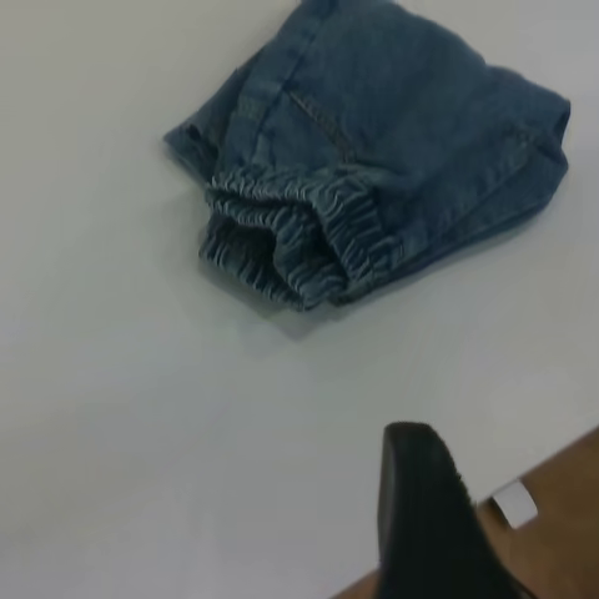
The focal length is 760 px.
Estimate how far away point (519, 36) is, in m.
0.67
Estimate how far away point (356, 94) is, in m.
0.57
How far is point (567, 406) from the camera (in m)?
0.49
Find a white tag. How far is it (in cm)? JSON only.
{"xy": [514, 503], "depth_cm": 47.2}
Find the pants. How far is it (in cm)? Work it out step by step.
Position in the image: (399, 112)
Opposite edges: (258, 51), (456, 252)
Apparent size = sqrt((456 - 258)**2 + (252 - 51)**2) = 282 px
Physical size ~ 21.5 cm
Distance = focal length * physical size / apparent size = 760 * 21.5 / 282 = 57.9 cm
